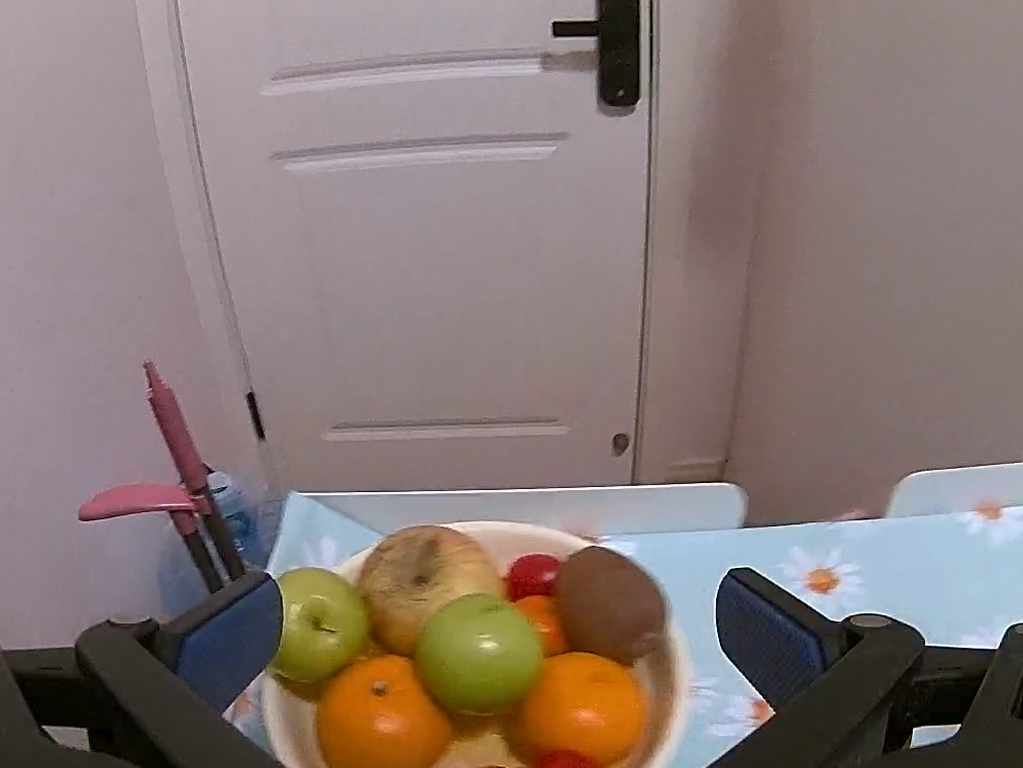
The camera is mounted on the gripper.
Question: Check which of the green apple near (478,656) and the white plate is farther from the camera.
Answer: the white plate

Question: Would you mind estimating how wide the green apple near (478,656) is? (in cm)
Answer: 5.0 cm

Question: please estimate depth for the orange near (383,729)
(in cm)
Answer: 29.3 cm

